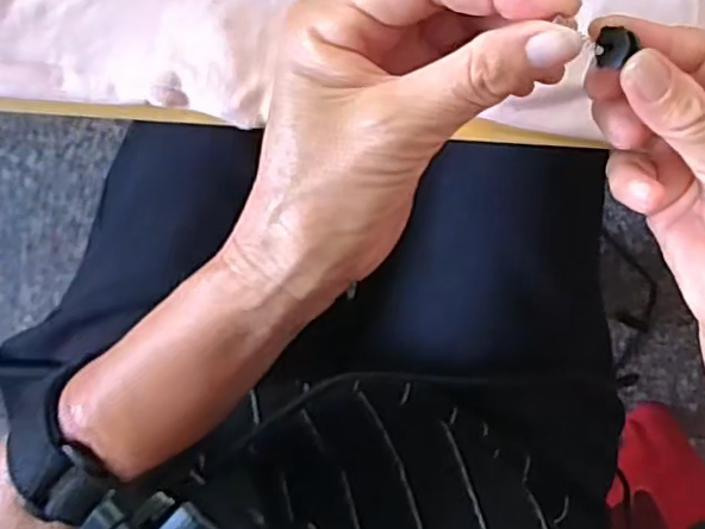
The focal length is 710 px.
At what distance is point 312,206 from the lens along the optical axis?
22.4cm

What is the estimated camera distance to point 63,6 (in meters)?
0.310

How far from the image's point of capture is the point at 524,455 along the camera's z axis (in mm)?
397

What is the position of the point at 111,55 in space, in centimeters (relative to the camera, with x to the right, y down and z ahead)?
(-9.4, -8.7, 31.2)

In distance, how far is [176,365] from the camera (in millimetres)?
262

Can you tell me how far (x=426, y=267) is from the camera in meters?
0.450

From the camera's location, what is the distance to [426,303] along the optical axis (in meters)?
0.448

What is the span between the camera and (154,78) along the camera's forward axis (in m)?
0.309

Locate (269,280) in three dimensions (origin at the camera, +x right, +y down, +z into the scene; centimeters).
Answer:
(-2.3, 0.3, 23.9)

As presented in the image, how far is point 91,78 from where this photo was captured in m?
0.315

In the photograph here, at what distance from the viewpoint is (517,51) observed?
19.6cm

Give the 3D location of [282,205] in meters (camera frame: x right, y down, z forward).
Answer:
(-0.019, -0.019, 0.228)
